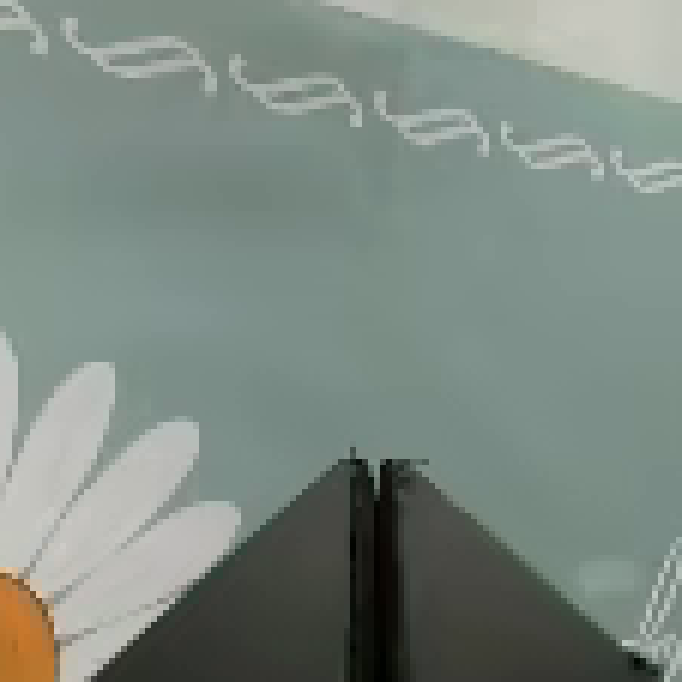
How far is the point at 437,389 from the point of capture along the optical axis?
0.312m

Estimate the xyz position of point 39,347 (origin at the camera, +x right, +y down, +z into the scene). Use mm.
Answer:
(-54, 1, 260)

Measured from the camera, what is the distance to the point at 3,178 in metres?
0.254

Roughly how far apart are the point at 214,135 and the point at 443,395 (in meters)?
0.078

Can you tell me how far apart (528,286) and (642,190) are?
0.042 metres

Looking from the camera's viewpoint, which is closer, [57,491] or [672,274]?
[57,491]

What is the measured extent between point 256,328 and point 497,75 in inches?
3.19

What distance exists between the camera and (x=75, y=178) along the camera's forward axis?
262mm

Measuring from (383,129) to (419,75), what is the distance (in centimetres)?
1.5

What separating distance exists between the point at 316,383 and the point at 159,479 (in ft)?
0.127

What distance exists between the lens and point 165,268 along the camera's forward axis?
0.273m

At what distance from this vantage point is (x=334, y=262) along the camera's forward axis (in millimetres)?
294

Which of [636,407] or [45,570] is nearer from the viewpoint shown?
[45,570]

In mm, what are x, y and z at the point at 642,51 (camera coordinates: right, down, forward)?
(71, -69, 338)

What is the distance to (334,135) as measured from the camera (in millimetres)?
292

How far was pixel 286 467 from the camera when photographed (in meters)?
0.291

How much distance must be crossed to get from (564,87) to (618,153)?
0.023 meters

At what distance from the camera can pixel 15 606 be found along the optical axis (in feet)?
0.856

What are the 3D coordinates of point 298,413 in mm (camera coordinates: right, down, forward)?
(-8, 14, 292)

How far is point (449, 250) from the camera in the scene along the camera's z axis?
12.24 inches
